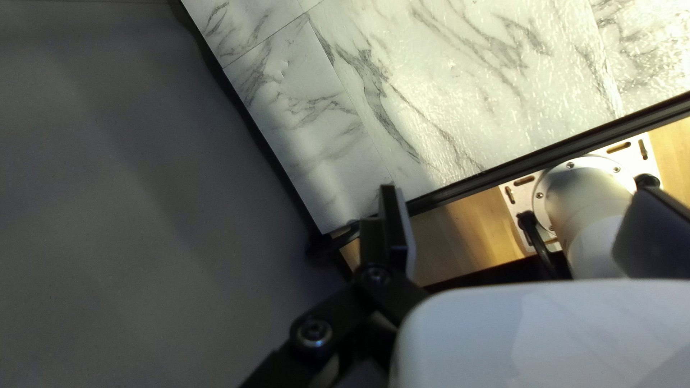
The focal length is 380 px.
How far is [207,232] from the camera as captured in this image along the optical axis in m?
0.496

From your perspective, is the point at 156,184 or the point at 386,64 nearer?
the point at 156,184

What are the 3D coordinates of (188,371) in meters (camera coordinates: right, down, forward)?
(-0.164, 0.173, 0.408)

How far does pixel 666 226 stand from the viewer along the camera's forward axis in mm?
125

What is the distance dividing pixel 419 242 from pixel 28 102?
20.65 inches

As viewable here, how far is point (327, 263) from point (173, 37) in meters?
0.432

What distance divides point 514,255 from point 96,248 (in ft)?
1.823

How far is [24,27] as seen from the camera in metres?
0.385

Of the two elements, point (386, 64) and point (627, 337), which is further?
point (386, 64)

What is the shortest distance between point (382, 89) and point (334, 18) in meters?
0.113

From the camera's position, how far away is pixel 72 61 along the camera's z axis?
41.8 cm

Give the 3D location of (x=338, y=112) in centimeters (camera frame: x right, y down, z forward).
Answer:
(-1.3, -13.5, 58.0)

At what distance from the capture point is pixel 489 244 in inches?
24.31

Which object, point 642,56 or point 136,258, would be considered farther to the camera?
point 642,56

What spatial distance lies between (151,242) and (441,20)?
0.434 meters

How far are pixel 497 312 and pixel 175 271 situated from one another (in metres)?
0.424

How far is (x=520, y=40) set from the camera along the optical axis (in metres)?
0.484

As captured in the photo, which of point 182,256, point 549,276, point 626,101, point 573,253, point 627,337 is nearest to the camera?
point 627,337

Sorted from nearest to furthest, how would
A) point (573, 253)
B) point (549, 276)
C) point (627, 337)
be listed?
point (627, 337) < point (573, 253) < point (549, 276)

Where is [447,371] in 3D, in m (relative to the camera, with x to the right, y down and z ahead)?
(0.017, 0.029, 0.068)

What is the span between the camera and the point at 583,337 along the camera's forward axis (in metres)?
0.071

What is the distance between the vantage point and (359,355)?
4.23 inches

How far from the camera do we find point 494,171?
557 millimetres
